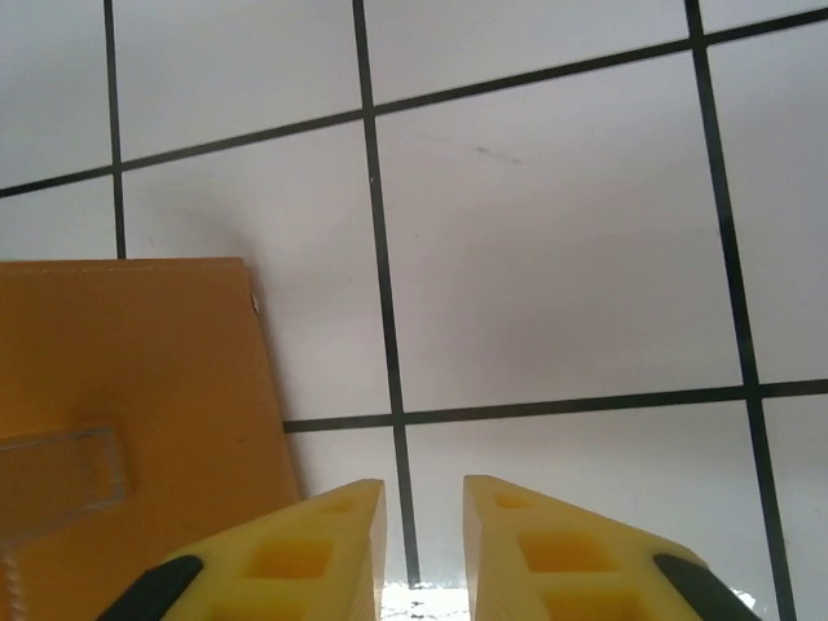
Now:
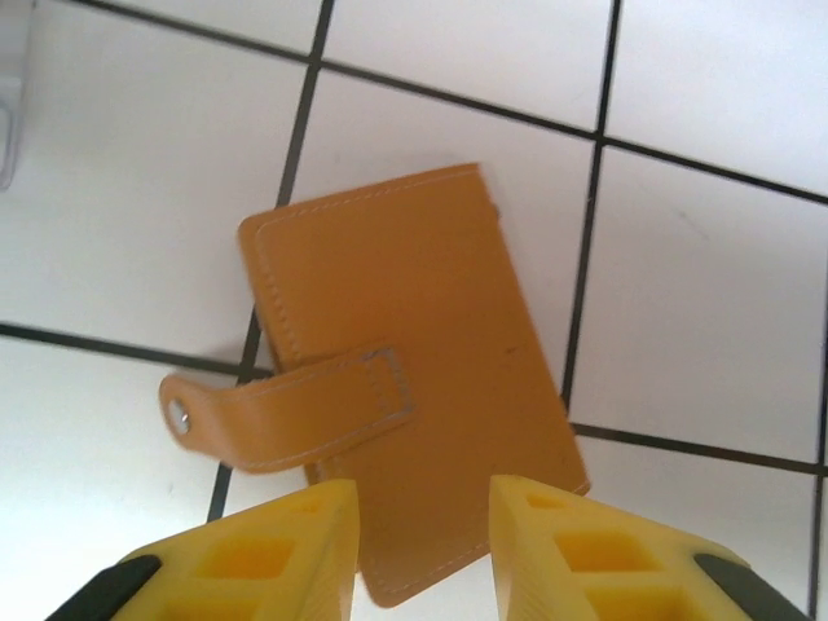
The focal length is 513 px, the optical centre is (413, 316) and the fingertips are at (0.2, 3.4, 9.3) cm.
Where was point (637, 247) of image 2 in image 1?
[436, 207]
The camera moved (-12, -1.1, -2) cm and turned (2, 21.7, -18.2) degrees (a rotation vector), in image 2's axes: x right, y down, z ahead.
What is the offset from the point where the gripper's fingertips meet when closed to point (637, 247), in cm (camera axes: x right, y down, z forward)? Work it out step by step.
Same point in image 1: (436, 207)
Lens distortion: small
With the camera's turn undone = (436, 207) rotated by (-2, -21.7, 18.2) degrees = (272, 203)
Shift in x = 272 − 637 = -365 px
Pixels from centre = 272 − 413 = -141 px
Depth = (focal length × move right − pixels from centre × move ahead) ÷ shift = (513 × (-12) − (-141) × (-2)) ÷ (-365) = (-6156 − 282) ÷ (-365) = -6438 ÷ (-365) = 17.6 cm
Right of the camera = (x − centre x) × depth ÷ focal length = (637 − 413) × 17.6 ÷ 513 = 7.7 cm
Down from the camera = (y − centre y) × depth ÷ focal length = (247 − 316) × 17.6 ÷ 513 = -2.4 cm
From the fingertips = (right, down, depth) − fingertips = (7.7, -2.4, 17.6) − (0.2, 3.4, 9.3) = (7.5, -5.8, 8.3) cm
Is that point where the fingertips would close? no
